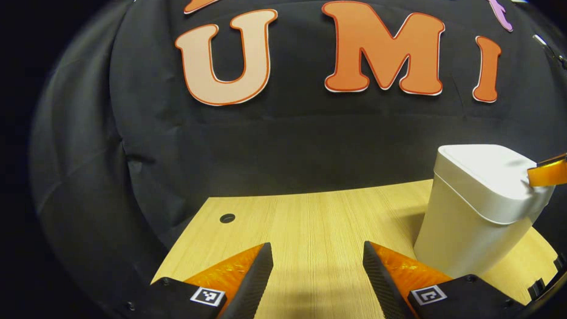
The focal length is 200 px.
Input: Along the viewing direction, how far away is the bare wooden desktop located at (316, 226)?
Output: I'd say 50.0 cm.
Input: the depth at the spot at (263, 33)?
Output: Its depth is about 39.6 cm.
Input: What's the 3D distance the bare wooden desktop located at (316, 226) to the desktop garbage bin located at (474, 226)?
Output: I get 40.1 cm.
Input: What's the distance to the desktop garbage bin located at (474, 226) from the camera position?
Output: It's about 15.1 cm away.
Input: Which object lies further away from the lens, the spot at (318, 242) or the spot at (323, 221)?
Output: Probably the spot at (323, 221).
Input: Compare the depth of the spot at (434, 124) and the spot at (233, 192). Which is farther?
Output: The spot at (233, 192) is the more distant one.
